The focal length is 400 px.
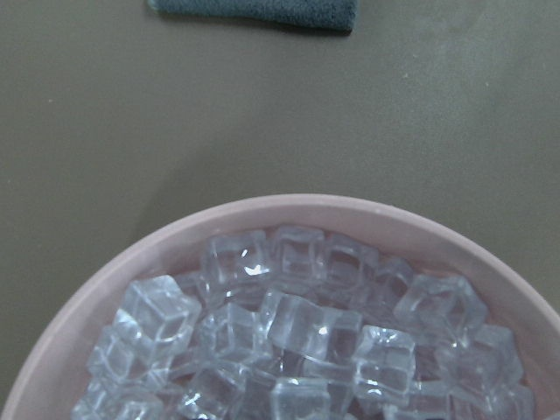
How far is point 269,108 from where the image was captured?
23.8cm

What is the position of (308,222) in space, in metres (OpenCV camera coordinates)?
(0.011, 0.006, 0.160)

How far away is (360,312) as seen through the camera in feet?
0.55

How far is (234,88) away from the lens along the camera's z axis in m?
0.24

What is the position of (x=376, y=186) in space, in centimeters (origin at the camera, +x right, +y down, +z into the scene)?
(5.5, -1.2, 23.1)

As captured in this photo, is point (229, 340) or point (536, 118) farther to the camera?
point (536, 118)

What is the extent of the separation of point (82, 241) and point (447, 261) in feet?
0.64

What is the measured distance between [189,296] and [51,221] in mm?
123

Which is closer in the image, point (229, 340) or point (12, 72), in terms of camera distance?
point (229, 340)

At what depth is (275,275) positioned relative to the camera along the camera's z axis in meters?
0.17

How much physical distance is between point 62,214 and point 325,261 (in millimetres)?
162

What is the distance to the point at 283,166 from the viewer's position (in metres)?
0.23

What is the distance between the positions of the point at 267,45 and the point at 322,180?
0.09 meters

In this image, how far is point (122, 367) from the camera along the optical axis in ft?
0.52

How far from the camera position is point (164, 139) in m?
0.24

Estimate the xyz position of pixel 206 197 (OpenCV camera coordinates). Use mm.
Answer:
(-43, -7, 234)

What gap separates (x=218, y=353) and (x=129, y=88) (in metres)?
0.17

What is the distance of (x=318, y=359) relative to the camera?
0.544ft

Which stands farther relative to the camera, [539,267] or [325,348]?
[539,267]

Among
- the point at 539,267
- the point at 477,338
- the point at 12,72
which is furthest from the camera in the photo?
the point at 12,72

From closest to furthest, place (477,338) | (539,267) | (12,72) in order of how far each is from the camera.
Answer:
(477,338) → (539,267) → (12,72)

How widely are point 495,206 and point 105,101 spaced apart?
9.25 inches

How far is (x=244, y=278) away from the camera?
0.17 m
